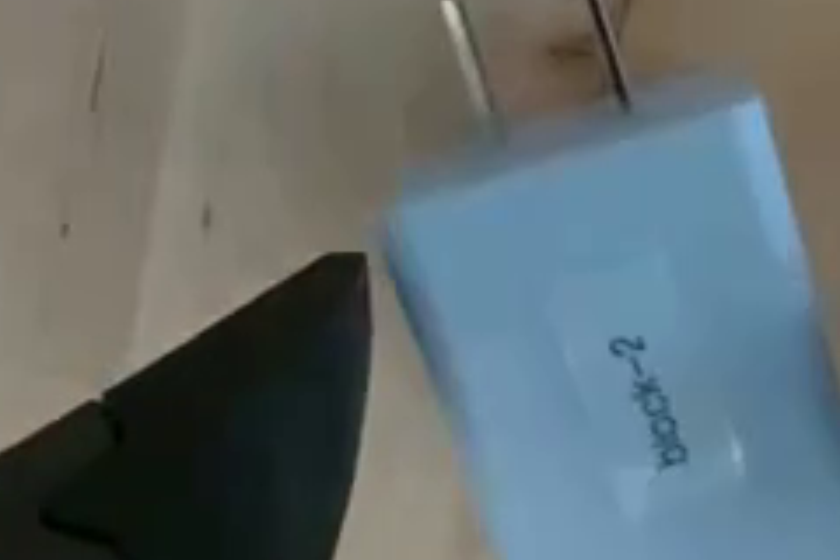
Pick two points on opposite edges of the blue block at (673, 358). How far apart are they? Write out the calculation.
Physical span ≈ 3.4 cm
Edge pixels: (454, 419), (815, 320)
Span in the image = √((815 − 454)² + (419 − 320)²) = 374 px
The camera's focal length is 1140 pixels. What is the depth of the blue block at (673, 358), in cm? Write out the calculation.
Depth = focal length × physical span ÷ span in the image = 1140 × 3.4 ÷ 374 = 10.4 cm
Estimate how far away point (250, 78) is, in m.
0.122
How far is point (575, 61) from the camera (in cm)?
12.0
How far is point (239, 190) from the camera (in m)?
0.124
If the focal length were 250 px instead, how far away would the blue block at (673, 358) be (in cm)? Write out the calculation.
Depth = focal length × physical span ÷ span in the image = 250 × 3.4 ÷ 374 = 2.3 cm
